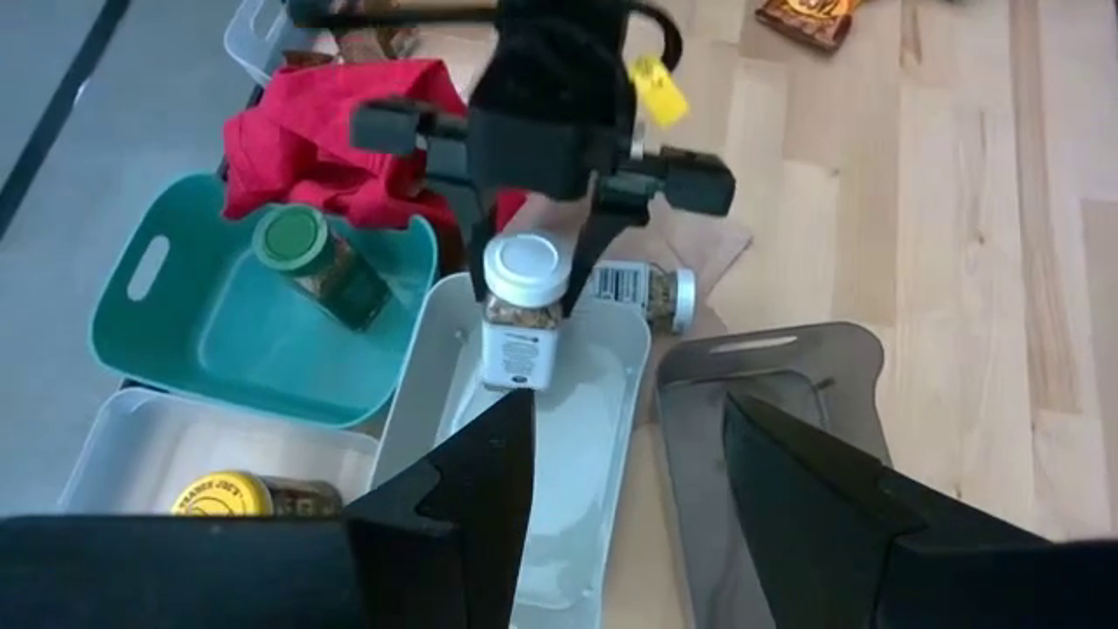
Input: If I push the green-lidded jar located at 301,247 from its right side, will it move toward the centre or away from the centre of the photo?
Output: Away from the centre.
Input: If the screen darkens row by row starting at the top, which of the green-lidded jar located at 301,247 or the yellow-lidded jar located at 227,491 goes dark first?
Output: The green-lidded jar.
